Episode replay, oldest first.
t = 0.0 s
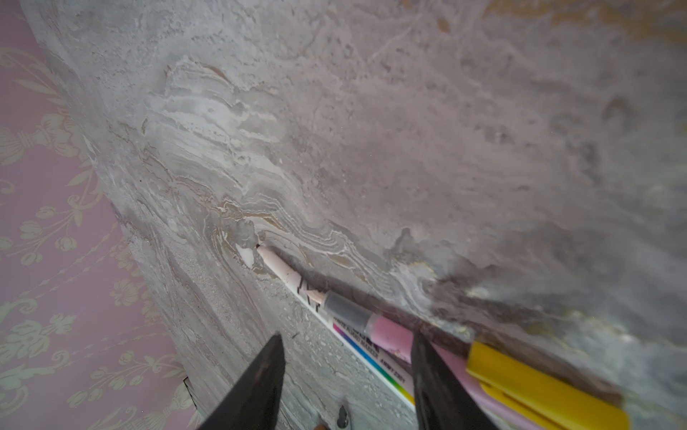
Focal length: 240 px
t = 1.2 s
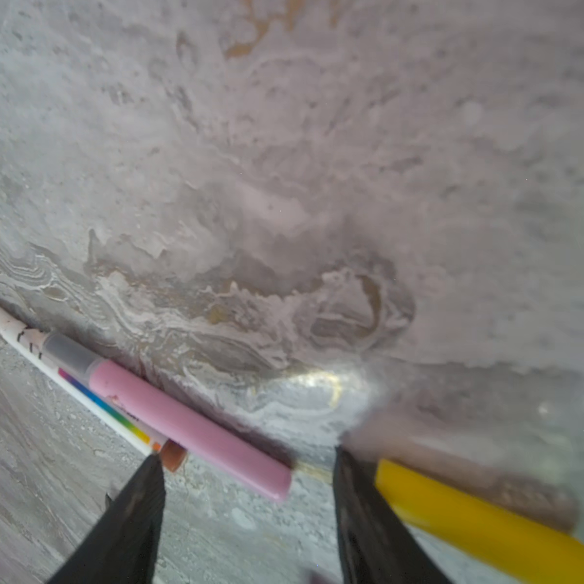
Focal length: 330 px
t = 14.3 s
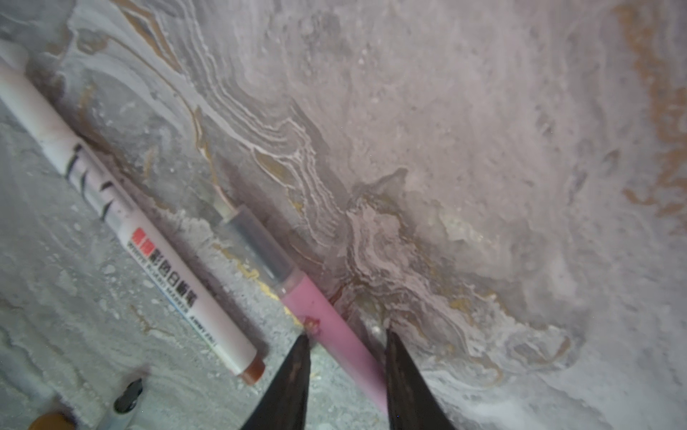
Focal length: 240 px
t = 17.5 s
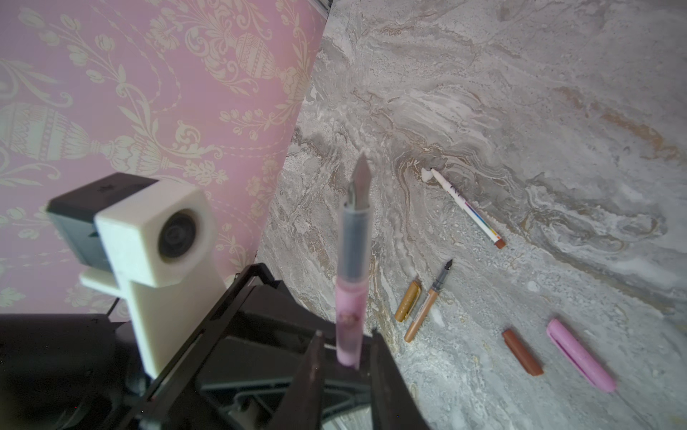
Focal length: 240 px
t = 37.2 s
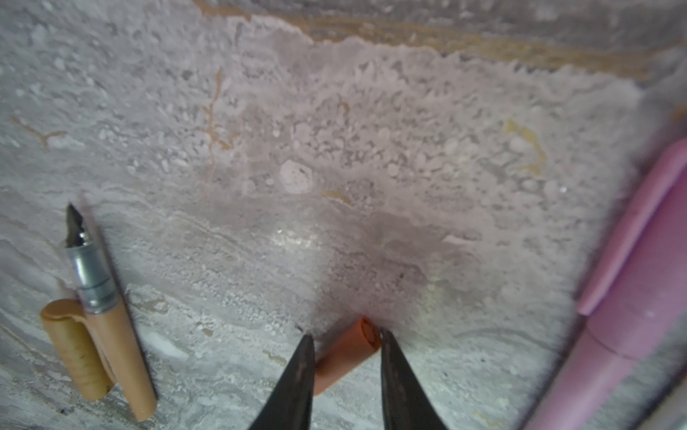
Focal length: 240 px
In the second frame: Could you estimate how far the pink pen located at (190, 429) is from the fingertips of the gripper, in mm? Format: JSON {"result_mm": 24}
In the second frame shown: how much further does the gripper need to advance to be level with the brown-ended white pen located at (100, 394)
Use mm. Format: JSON {"result_mm": 30}
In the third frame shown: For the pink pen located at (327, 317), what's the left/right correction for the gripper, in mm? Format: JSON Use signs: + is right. {"right_mm": -5}
